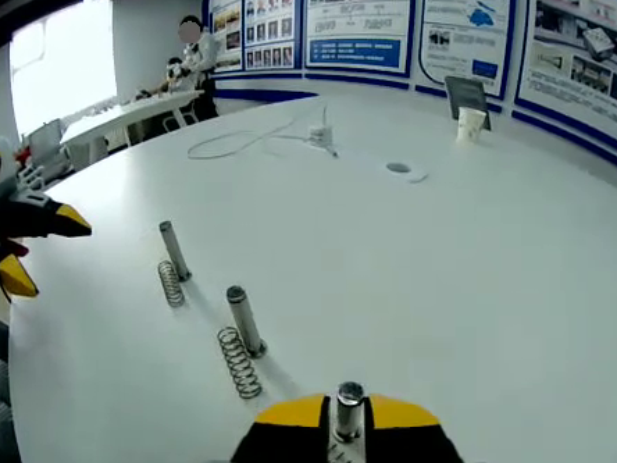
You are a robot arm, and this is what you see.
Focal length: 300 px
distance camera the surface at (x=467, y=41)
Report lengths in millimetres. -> 1464 millimetres
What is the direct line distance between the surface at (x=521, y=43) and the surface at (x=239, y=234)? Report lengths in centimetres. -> 204.3 centimetres
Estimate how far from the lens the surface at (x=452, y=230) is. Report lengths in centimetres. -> 30.1 centimetres
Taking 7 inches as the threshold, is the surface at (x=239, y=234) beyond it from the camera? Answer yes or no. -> Yes
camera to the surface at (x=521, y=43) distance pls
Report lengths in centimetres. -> 119.9 centimetres
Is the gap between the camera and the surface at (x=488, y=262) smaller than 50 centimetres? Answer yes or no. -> Yes
